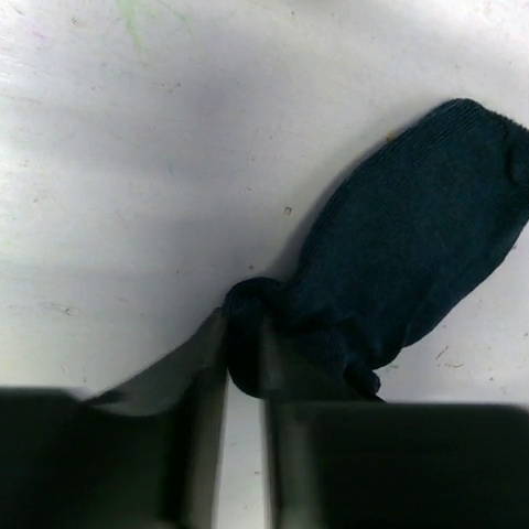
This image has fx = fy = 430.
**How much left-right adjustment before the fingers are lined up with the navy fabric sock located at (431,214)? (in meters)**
right 0.069 m

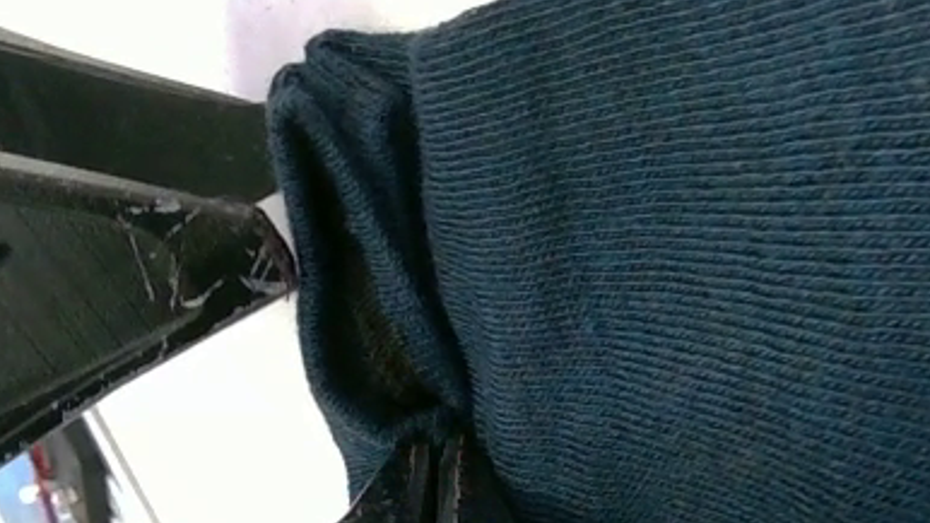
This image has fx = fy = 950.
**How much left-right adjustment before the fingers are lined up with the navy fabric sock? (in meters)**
right 0.033 m

